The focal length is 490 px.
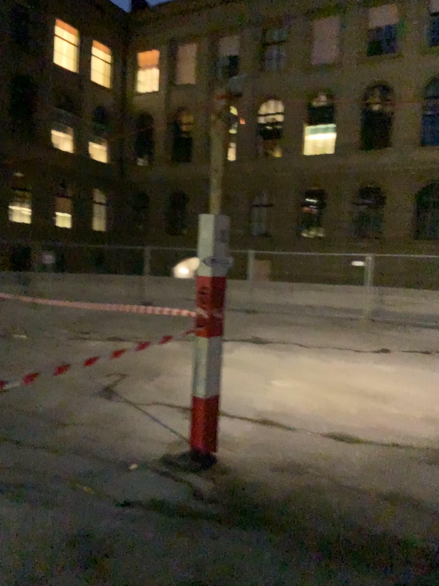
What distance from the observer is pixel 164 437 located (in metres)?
4.51

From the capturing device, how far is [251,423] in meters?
4.81

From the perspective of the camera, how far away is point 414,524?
10.3 feet

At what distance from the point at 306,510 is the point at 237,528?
520mm

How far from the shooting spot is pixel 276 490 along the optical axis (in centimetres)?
360

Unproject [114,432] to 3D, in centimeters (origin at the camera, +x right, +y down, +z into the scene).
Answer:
(-97, 135, 454)

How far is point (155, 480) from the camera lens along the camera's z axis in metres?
3.55

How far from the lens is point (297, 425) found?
4797 mm

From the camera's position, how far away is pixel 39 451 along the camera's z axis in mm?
4082

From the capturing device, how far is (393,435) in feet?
15.0

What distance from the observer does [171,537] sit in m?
2.86

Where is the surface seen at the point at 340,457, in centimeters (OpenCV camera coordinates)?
(104, 146, 417)

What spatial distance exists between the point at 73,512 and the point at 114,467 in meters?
0.69

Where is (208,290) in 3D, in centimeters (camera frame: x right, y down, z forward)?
(-9, 3, 400)

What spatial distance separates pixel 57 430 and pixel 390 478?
2.94 metres
